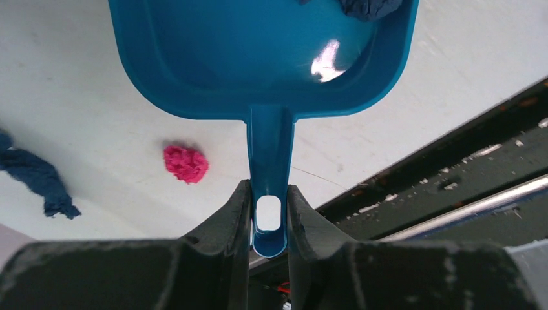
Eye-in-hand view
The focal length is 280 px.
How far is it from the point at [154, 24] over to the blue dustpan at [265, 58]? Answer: 5.0 cm
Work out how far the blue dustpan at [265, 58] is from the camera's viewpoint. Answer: 13.1 cm
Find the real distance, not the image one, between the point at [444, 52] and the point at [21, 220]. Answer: 54.4 cm
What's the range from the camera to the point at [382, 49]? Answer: 12.7 cm
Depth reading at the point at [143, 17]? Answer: 11.5 cm
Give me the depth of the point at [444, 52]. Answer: 15.9 cm
